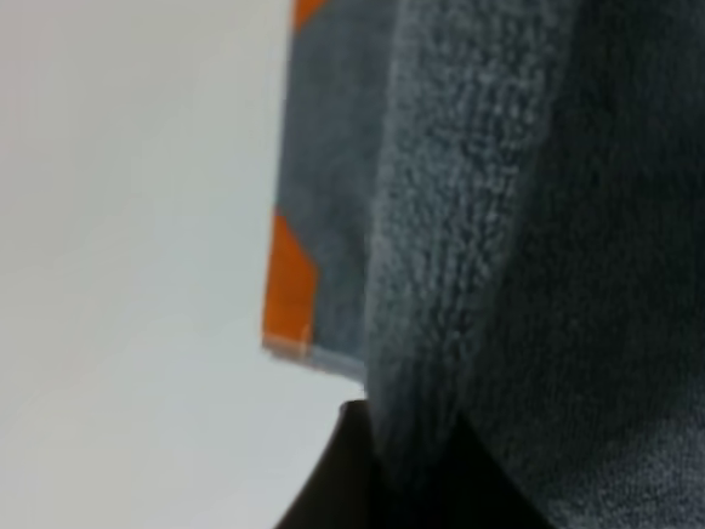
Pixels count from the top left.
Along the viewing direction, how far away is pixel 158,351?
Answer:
267 mm
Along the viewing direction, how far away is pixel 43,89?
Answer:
279 mm
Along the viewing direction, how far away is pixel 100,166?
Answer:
271 mm
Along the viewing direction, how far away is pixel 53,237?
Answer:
283 mm
